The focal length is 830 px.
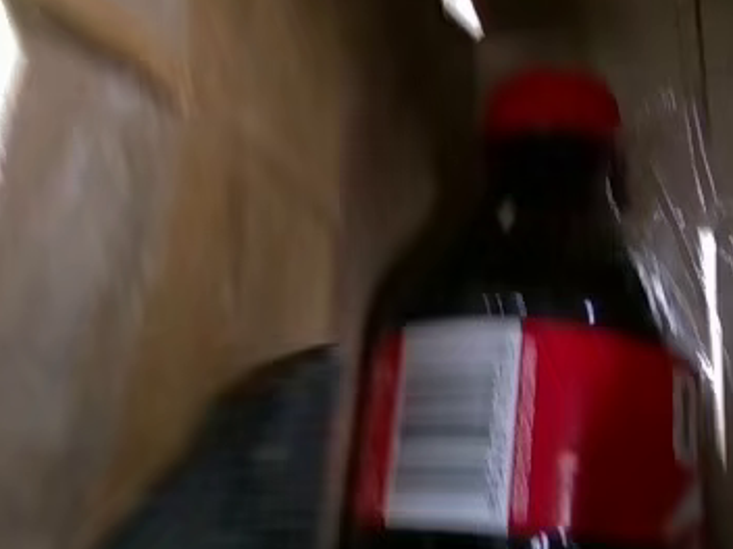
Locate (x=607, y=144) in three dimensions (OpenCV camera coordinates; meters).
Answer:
(0.037, -0.020, 0.124)

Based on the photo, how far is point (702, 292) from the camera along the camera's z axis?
133mm

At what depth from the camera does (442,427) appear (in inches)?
4.35

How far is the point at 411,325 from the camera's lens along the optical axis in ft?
0.390

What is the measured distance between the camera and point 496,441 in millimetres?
106

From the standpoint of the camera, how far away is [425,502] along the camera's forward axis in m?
0.107

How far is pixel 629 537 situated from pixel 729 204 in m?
0.063

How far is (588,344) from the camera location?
0.110 metres

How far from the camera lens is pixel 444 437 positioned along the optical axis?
11.0 centimetres

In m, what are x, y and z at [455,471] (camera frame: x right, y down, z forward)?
(0.012, 0.026, 0.107)

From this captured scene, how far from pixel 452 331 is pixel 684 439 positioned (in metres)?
0.037

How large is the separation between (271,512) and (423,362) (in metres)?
0.048

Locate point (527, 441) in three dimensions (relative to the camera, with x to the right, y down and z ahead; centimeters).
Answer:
(2.1, 2.2, 10.5)

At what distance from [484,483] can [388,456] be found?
1.5 centimetres

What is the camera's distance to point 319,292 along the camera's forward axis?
0.132 metres

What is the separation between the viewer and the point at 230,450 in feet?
0.242
